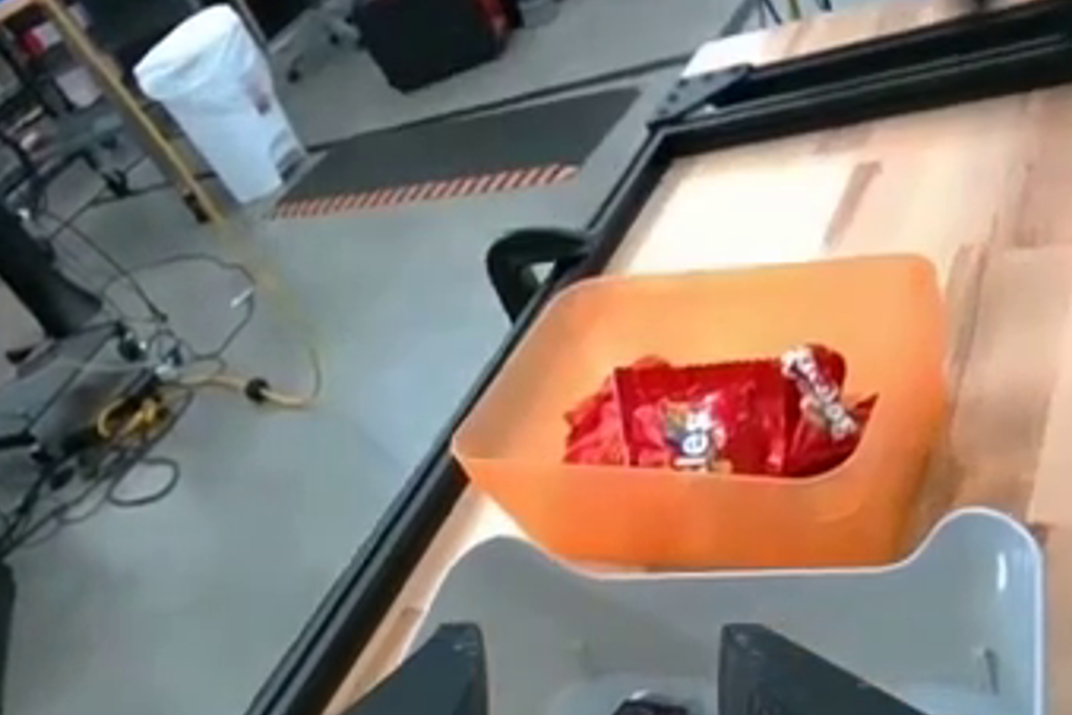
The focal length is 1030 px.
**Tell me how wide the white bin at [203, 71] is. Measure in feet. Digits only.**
1.3

